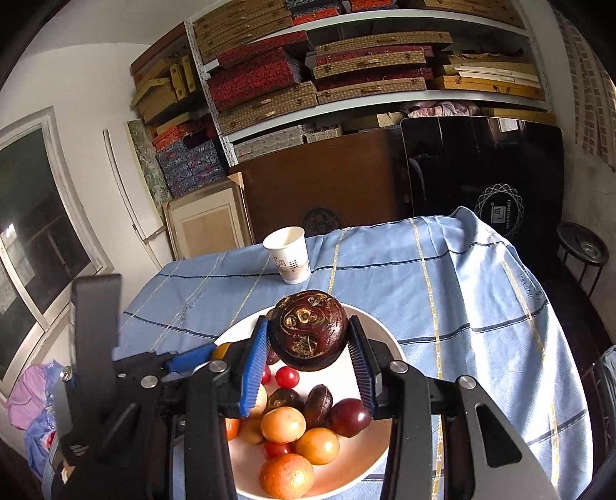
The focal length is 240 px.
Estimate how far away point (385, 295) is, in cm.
34.0
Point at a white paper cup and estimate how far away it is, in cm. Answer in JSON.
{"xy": [293, 266], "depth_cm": 39.9}
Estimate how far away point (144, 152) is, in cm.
121.2
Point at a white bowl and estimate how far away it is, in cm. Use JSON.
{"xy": [362, 452], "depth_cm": 15.9}
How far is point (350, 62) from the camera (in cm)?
77.9
